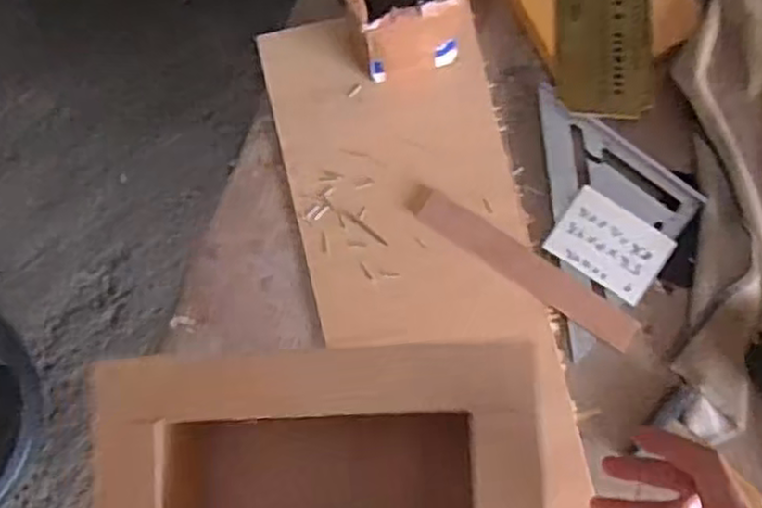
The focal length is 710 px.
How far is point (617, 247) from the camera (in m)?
0.636
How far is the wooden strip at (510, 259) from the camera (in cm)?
63.2
